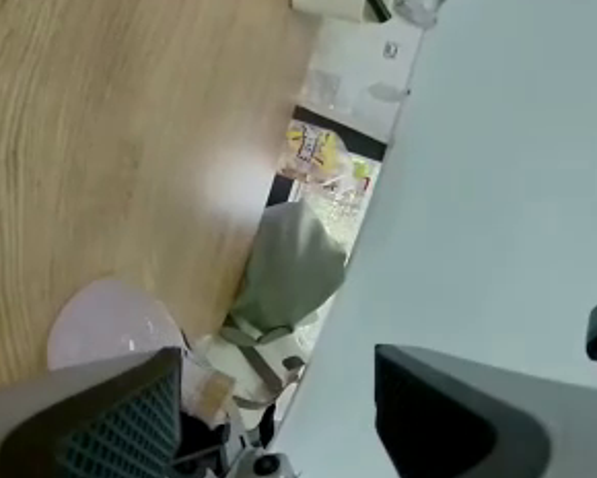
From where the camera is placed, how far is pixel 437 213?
0.665 metres

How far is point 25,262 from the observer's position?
11.9cm

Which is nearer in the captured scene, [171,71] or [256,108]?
[171,71]

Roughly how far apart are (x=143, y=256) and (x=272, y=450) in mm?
862

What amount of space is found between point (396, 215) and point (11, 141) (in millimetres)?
681

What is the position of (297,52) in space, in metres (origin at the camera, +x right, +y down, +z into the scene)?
(-0.001, -0.266, 0.394)

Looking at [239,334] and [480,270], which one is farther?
[480,270]

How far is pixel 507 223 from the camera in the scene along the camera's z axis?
63.6cm

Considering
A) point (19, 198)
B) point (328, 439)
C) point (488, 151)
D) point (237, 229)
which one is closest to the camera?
point (19, 198)

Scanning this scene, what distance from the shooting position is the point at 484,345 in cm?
68.3

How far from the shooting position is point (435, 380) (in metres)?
0.072

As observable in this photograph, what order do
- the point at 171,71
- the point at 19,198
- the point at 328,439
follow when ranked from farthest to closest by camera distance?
1. the point at 328,439
2. the point at 171,71
3. the point at 19,198

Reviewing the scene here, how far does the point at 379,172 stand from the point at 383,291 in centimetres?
27.6

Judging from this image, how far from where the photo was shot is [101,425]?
2.41 inches

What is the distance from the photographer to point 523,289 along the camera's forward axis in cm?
64.8

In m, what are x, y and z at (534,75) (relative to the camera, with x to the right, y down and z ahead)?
(0.567, -0.371, 0.570)

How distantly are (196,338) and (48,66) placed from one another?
0.414 metres

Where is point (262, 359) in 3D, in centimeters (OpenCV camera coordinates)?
(-7.7, 26.3, 66.2)

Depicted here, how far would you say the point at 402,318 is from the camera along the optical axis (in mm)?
712

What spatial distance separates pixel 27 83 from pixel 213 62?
0.150 metres

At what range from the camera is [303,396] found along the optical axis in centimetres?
79.0

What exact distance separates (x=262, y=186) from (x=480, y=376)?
0.442 meters

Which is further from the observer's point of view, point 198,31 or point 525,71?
point 525,71
